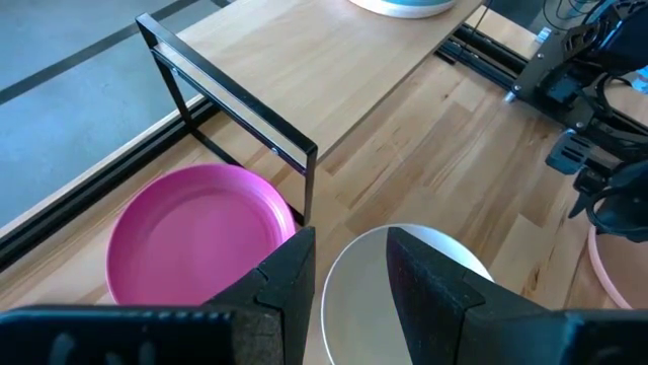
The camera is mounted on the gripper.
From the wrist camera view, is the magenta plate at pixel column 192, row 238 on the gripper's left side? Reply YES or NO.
YES
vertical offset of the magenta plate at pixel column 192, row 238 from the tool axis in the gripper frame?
down by 12.9 cm
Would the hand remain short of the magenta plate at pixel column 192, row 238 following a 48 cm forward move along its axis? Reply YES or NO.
NO
